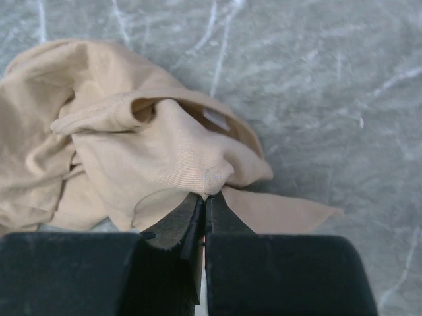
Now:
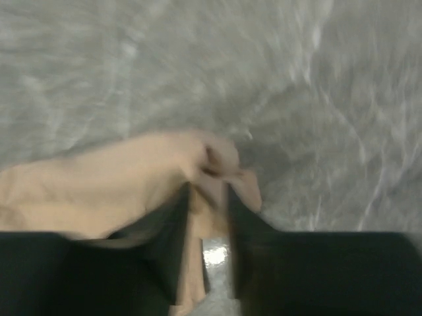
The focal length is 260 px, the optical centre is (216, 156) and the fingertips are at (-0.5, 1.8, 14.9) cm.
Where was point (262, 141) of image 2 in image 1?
[374, 130]
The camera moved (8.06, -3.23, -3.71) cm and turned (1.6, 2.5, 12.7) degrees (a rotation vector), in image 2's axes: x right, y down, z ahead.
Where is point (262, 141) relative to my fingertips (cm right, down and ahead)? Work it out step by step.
Match in image 1: (374, 130)
Lens distortion: small
With the camera's turn undone = (374, 130) rotated by (-1.6, -2.5, -12.7) degrees = (350, 106)
Shift in x = 350 - 262 = 88 px
Pixels from centre = 350 - 216 = 134 px
Depth = (focal length · move right - pixels from centre · move ahead) / shift = (260 · 8.06 - 134 · (-3.71)) / 88 = (2095.6 - (-497.14)) / 88 = 2592.74 / 88 = 29.5 cm
Right of the camera = (x - centre x) · depth / focal length = (262 - 216) · 29.5 / 260 = 5.2 cm
Down from the camera = (y - centre y) · depth / focal length = (141 - 156) · 29.5 / 260 = -1.7 cm
Offset = (right, down, depth) - fingertips = (5.2, -1.7, 29.5) - (-0.5, 1.8, 14.9) = (5.7, -3.5, 14.6) cm
Is that point where the fingertips would close? no
